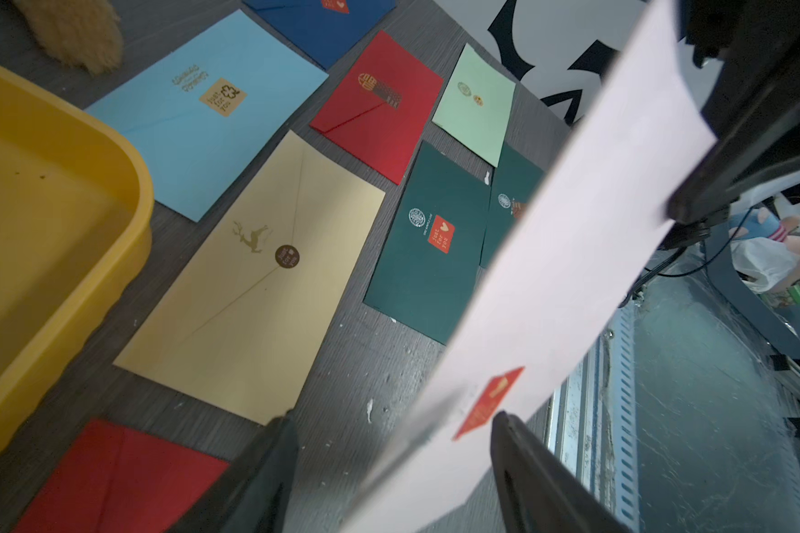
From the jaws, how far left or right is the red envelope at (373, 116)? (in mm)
Around 16 mm left.
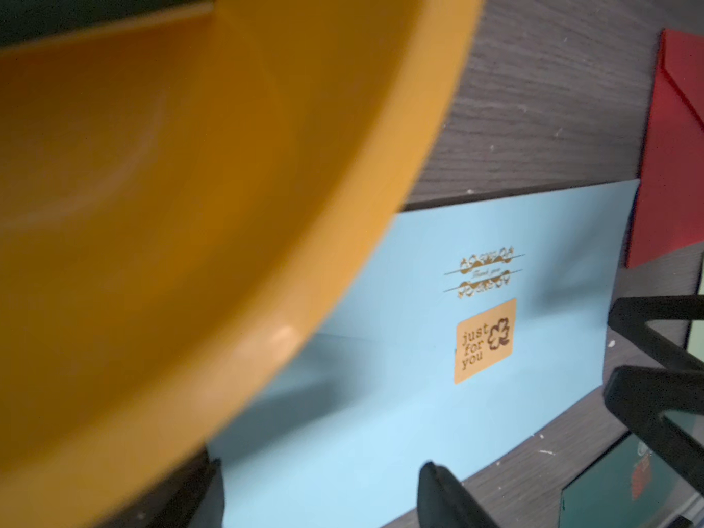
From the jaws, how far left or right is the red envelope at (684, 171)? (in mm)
Around 216 mm right.
